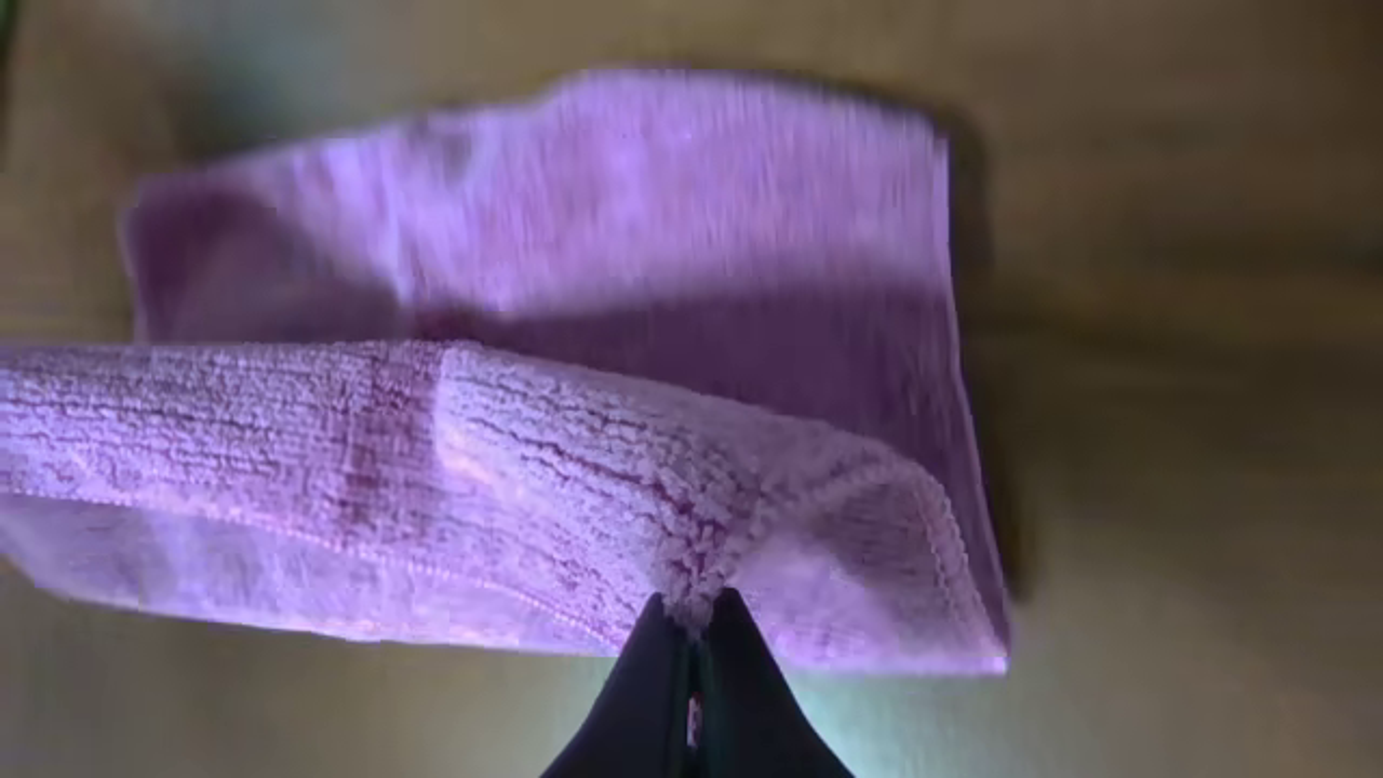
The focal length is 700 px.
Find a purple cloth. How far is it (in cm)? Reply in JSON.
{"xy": [472, 227], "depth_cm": 20.5}
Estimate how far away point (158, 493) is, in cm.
16.7
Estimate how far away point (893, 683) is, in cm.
15.3
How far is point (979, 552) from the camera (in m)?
0.147
